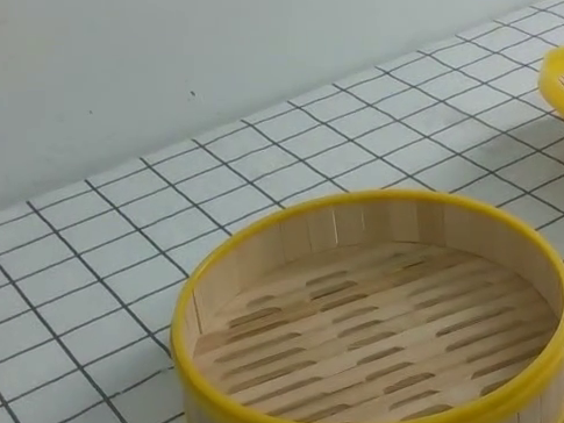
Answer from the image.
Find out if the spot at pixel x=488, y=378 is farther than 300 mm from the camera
yep
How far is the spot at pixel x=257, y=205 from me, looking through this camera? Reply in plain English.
798 mm or so.
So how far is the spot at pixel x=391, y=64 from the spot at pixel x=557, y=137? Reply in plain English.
The distance is about 201 mm.
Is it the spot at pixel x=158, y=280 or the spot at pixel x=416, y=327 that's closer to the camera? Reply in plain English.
Looks like the spot at pixel x=416, y=327.
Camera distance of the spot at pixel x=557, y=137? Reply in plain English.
The spot at pixel x=557, y=137 sits about 826 mm away.
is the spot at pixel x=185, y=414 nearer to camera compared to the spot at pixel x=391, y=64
yep
